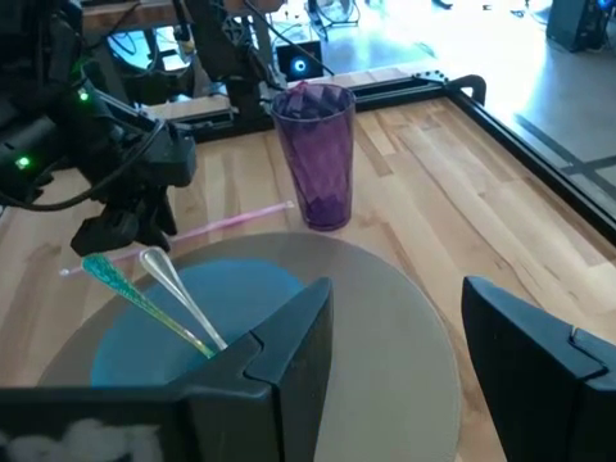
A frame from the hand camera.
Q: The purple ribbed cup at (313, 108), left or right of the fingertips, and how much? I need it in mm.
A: 70 mm left
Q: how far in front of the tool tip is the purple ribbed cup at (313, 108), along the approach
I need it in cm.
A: 39.1 cm
